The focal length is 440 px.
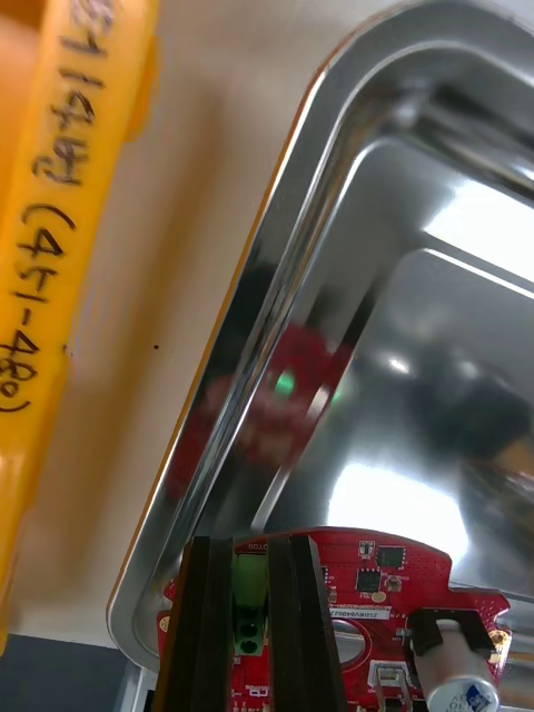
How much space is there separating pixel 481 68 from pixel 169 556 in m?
0.190

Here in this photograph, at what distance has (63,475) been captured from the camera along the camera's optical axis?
0.589 ft

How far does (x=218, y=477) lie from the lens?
0.185 m

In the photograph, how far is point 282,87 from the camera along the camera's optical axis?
0.442 feet

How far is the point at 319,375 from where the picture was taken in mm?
172

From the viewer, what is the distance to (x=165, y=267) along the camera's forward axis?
0.152 m

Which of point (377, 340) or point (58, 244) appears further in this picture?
point (377, 340)

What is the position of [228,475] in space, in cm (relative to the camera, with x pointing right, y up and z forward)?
(-1.2, -5.5, 18.6)

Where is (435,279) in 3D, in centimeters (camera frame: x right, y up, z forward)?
(6.7, 2.4, 16.2)

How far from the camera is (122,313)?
156mm

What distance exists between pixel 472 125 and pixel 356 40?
0.167ft

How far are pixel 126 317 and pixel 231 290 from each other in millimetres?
52

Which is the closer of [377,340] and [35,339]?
[35,339]

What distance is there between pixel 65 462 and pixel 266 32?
169mm

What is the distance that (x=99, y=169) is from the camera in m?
0.076

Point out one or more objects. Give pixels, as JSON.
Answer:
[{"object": "round red circuit board", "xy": [368, 579]}, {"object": "green connector", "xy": [250, 602]}]

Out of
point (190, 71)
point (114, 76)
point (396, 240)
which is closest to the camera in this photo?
point (114, 76)

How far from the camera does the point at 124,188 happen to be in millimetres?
141
